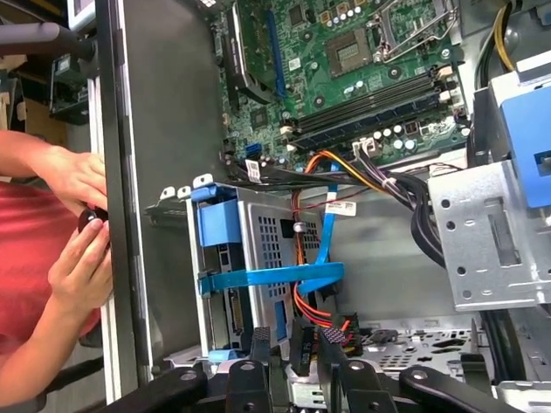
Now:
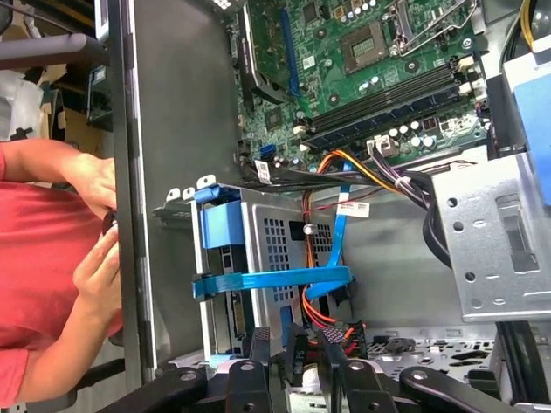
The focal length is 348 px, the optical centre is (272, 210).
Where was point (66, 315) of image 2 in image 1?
[36, 316]
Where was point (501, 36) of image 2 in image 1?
[476, 48]
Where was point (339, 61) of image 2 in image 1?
[324, 64]
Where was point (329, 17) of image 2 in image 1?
[315, 21]
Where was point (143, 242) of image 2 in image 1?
[137, 240]
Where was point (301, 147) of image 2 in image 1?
[288, 147]
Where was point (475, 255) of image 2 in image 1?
[466, 251]
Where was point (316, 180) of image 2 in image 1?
[305, 180]
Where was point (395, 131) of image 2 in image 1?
[378, 134]
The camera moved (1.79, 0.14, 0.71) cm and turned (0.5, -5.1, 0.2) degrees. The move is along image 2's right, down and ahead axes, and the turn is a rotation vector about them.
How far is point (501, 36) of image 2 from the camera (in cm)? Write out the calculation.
Match in image 1: (476, 48)
Lens distortion: small
Corrected for the turn = (476, 48) rotated by (-0.5, 5.1, -0.2) degrees = (518, 41)
Shift in x = 518 - 501 = 17 px
Pixels from centre = 518 - 272 = 246 px
Depth = (focal length * move right - pixels from centre * move ahead) / shift = (348 * 1.79 - 246 * 0.71) / 17 = (622.92 - 174.66) / 17 = 448.26 / 17 = 26.4 cm
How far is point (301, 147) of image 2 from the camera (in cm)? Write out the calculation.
Match in image 1: (288, 147)
Lens distortion: small
Corrected for the turn = (288, 147) rotated by (-0.5, 5.1, -0.2) degrees = (319, 150)
Shift in x = 319 - 301 = 18 px
Pixels from centre = 319 - 272 = 47 px
Depth = (focal length * move right - pixels from centre * move ahead) / shift = (348 * 1.79 - 47 * 0.71) / 18 = (622.92 - 33.37) / 18 = 589.55 / 18 = 32.8 cm
